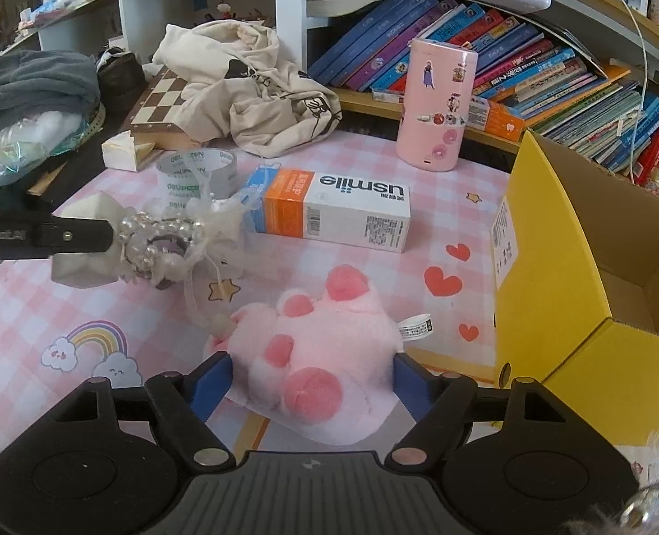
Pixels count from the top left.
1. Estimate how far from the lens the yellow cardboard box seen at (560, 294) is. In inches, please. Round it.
6 inches
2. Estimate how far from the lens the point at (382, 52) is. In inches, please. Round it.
18 inches
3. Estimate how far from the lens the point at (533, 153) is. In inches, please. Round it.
9 inches
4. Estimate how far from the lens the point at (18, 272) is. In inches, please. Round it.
10 inches
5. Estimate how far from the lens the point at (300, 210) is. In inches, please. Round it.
11 inches
